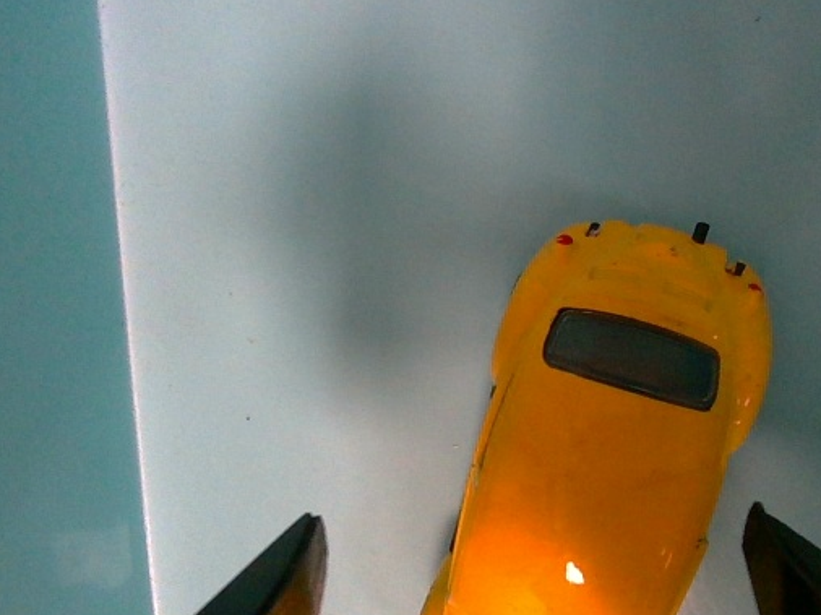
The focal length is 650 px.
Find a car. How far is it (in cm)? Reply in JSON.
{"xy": [630, 361], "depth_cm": 9.3}
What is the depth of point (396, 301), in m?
0.14
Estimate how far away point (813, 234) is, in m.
0.12
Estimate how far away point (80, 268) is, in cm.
14.1
